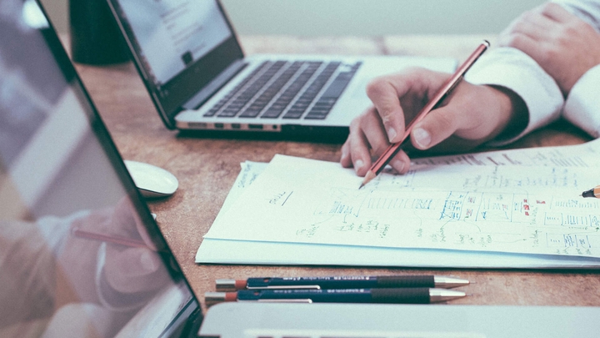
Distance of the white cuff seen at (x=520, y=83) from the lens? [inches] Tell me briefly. It's about 27.0 inches away.
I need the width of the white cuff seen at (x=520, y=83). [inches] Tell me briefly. About 3.4 inches across.
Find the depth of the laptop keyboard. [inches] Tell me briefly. I'd estimate 30.4 inches.
